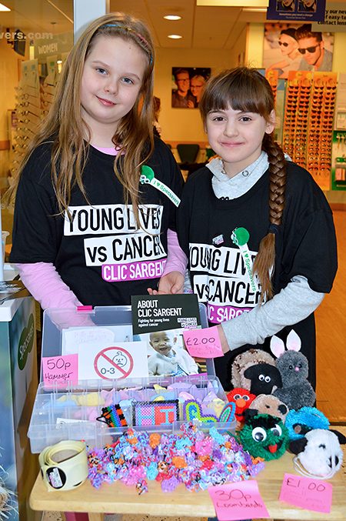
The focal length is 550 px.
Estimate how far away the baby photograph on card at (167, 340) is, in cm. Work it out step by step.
Endpoints: (166, 295), (166, 375)
True span ≈ 17.7 cm
Span in pixels = 375 - 295 = 80 px
Depth = focal length · true span / span in pixels = 550 · 17.7 / 80 = 121.7 cm
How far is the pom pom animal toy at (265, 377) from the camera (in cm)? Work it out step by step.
Endpoints: (249, 388), (280, 375)
True span ≈ 7.4 cm
Span in pixels = √((280 - 249)² + (388 - 375)²) = 34 px
Depth = focal length · true span / span in pixels = 550 · 7.4 / 34 = 119.7 cm
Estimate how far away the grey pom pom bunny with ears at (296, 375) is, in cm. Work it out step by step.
Endpoints: (292, 330), (309, 407)
True span ≈ 17.5 cm
Span in pixels = √((309 - 292)² + (407 - 330)²) = 79 px
Depth = focal length · true span / span in pixels = 550 · 17.5 / 79 = 121.8 cm
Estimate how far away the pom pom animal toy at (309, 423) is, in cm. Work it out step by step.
Endpoints: (285, 427), (324, 415)
True span ≈ 8.4 cm
Span in pixels = √((324 - 285)² + (427 - 415)²) = 41 px
Depth = focal length · true span / span in pixels = 550 · 8.4 / 41 = 112.7 cm
